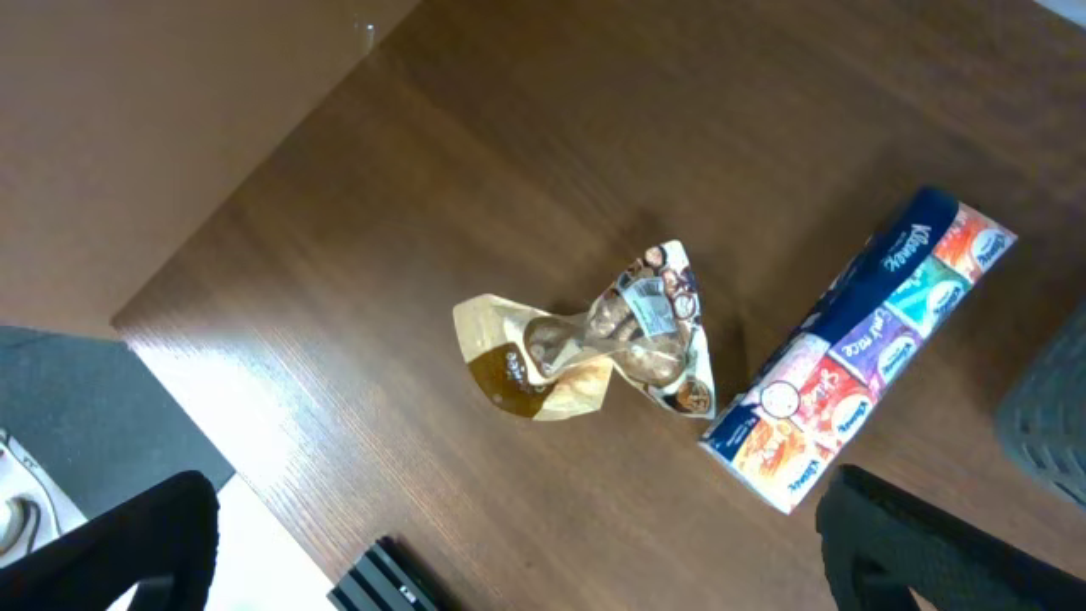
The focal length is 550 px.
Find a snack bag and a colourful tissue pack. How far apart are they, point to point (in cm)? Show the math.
Snack bag: at (540, 357), depth ≈ 43.7 cm
Colourful tissue pack: at (778, 435), depth ≈ 39.3 cm
Offset across the image ≈ 17.8 cm
Depth offset = 43.7 - 39.3 = 4.4 cm
Distance = √(offset across the image² + depth offset²) = √(17.8² + 4.4²) = 18.3 cm
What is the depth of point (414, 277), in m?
0.517
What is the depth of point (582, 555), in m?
0.449
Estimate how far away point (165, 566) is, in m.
0.071
